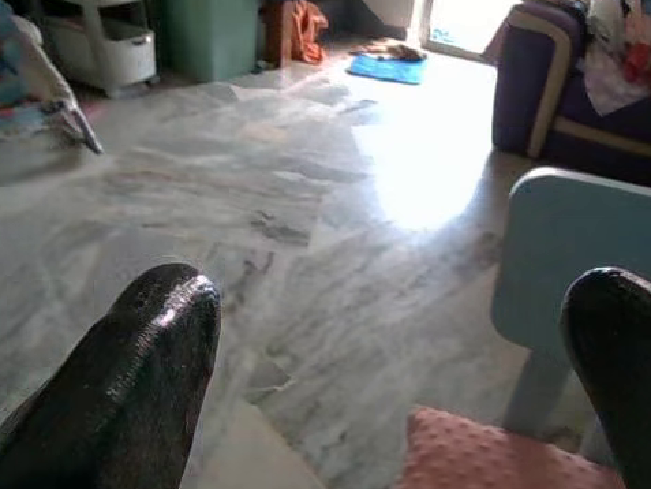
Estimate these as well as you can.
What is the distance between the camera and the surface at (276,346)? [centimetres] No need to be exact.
120 cm
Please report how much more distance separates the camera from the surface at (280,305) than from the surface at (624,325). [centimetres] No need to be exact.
122 cm
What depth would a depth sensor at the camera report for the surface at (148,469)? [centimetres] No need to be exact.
7 cm
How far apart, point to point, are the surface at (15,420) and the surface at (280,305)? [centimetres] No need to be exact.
125 cm
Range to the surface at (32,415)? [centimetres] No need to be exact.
6 cm
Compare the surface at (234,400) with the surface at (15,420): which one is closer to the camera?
the surface at (15,420)
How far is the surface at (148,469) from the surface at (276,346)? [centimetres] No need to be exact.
114 cm
